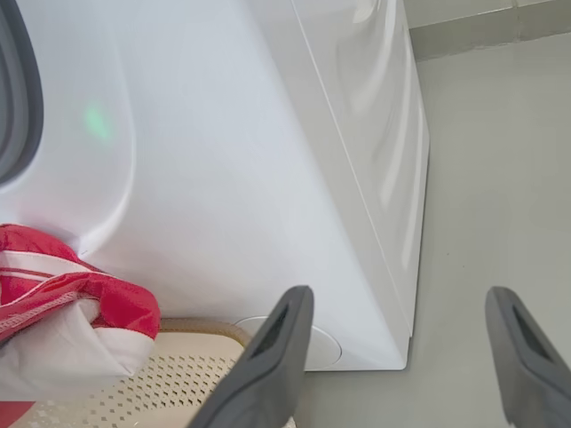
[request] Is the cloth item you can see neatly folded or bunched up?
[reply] It is bunched up.
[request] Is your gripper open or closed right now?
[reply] It is open.
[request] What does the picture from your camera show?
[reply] A white front-loading washing machine stands on a grey floor, with a red and white garment above a beige perforated basket on the left and two grey gripper fingers in the foreground.
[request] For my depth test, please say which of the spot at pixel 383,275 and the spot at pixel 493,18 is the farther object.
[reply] That's the spot at pixel 493,18.
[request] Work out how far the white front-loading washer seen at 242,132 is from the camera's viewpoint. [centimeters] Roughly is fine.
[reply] I'd say 25 centimeters.
